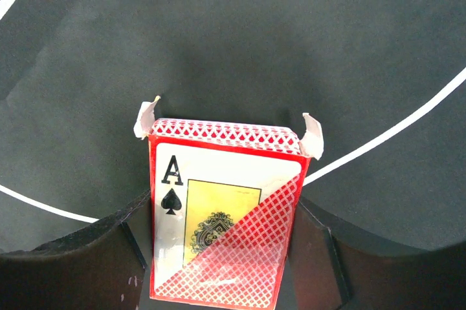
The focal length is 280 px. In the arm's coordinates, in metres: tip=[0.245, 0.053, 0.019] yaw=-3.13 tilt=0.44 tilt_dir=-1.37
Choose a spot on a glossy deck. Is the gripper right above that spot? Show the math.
Glossy deck: pixel (226, 213)
Spot straight below the gripper: (222, 193)
Gap right in the image ≈ 0.004 m
Gap up in the image ≈ 0.008 m (measured in the arm's xy plane; from this camera angle, the point appears below the landing spot)
Image right, in the arm's axes = (cos(yaw), sin(yaw)) = (cos(-3.13), sin(-3.13)) = (-1.000, -0.012)
Image up, in the arm's axes = (-sin(yaw), cos(yaw)) = (0.012, -1.000)
Move = gap right · image right + gap up · image up = 0.004 · (-1.000, -0.012) + 0.008 · (0.012, -1.000) = (-0.004, -0.008) m
Goal = tip + move = (0.245, 0.053) + (-0.004, -0.008) = (0.241, 0.045) m
Length of the move = √((-0.004)² + (-0.008)²) = 0.009 m
Lined up (within 0.02 m)? 0.009 < 0.02, so yes
